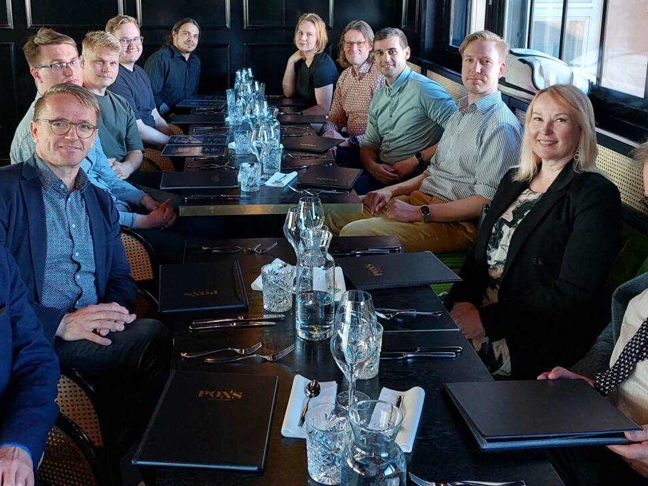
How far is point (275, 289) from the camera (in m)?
1.94
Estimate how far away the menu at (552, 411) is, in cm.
151.9
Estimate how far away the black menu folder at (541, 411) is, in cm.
151.9
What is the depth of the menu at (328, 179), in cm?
325.6
